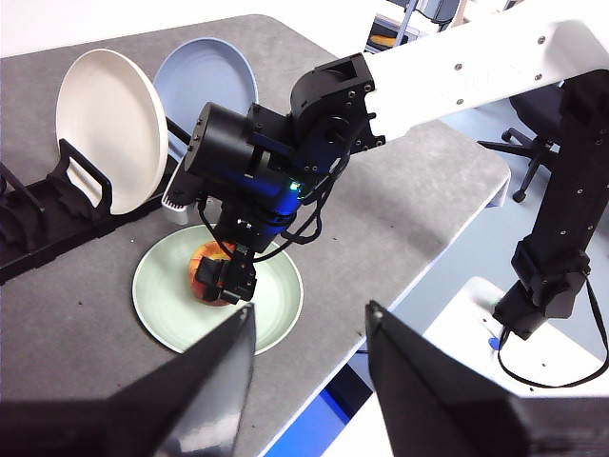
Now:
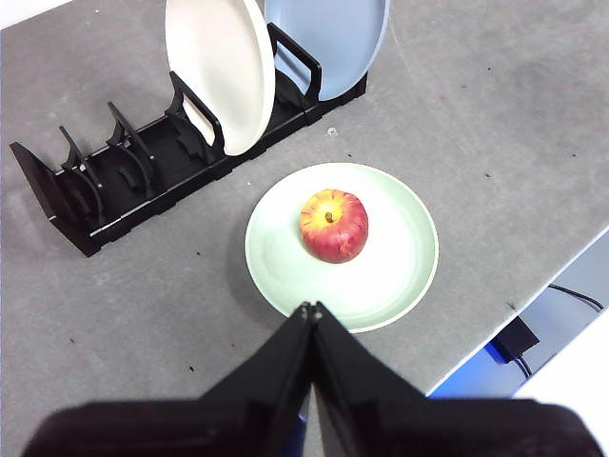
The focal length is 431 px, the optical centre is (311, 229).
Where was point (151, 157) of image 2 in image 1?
[41, 209]
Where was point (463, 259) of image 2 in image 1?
[321, 300]
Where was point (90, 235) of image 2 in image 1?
out of view
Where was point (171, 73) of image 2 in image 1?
[61, 140]
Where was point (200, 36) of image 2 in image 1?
[93, 112]
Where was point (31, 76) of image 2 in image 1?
out of view
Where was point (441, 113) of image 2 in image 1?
hidden
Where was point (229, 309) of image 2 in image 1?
[114, 353]
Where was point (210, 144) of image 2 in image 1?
[95, 205]
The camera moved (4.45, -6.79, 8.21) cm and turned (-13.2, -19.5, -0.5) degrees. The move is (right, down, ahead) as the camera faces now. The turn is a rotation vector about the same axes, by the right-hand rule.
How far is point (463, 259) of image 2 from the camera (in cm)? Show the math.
Match in image 1: (321, 300)
Lens distortion: small
Corrected for the turn = (321, 300) rotated by (13.2, 19.5, 0.5) degrees = (474, 201)
Shift in y = 201 - 259 = -58 px
Pixels from centre = 201 - 229 = -28 px
Depth = (focal length * move down - pixels from centre * move ahead) / shift = (431 * (-6.79) - (-28) * 8.21) / (-58) = (-2926.49 - (-229.88)) / (-58) = -2696.61 / (-58) = 46.5 cm
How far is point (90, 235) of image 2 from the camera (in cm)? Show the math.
Match in image 1: out of view, so can't triangulate
Depth by eye ≈ 46.9 cm
